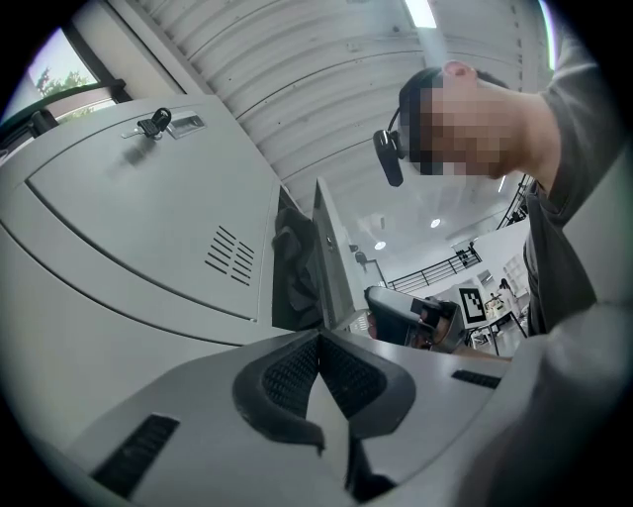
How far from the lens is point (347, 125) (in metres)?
1.132

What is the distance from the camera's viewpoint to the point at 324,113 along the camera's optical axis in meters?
1.038

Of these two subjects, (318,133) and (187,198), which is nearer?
(187,198)

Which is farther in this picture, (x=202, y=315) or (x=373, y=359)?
(x=202, y=315)

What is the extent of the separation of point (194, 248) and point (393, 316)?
26.1cm

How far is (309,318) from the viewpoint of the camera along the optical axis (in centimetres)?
35.4

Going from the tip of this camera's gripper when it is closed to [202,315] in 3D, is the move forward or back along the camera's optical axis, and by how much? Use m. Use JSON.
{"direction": "forward", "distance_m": 0.021}

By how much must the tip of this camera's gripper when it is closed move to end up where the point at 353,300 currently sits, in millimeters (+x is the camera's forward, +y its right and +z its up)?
(87, 43, -12)

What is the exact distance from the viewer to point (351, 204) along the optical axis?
6.139 ft

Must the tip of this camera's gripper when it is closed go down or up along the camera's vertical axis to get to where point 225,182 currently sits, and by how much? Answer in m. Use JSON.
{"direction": "up", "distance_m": 0.181}

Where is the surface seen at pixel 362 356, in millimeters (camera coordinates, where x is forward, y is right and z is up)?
(66, 24, -53)

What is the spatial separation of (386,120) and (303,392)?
183.6cm

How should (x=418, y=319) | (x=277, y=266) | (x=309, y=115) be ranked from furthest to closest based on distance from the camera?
(x=309, y=115)
(x=277, y=266)
(x=418, y=319)

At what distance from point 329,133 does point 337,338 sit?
161.7cm

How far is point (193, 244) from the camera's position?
146 millimetres

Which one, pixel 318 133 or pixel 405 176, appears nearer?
pixel 318 133

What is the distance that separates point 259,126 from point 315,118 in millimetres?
498

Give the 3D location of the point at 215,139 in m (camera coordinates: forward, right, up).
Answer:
(0.213, -0.194, 0.219)

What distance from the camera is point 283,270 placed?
13.03 inches

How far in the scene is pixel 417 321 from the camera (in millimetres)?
160

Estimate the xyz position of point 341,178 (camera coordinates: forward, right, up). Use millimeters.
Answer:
(1577, 283, 841)

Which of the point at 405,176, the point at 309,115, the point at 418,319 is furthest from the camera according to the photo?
the point at 405,176

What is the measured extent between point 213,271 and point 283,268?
17.5cm

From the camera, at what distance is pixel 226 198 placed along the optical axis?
0.747 feet

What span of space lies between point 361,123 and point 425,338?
1.664 meters

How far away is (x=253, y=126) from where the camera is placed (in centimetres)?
104.1

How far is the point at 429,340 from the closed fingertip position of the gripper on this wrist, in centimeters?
17.6
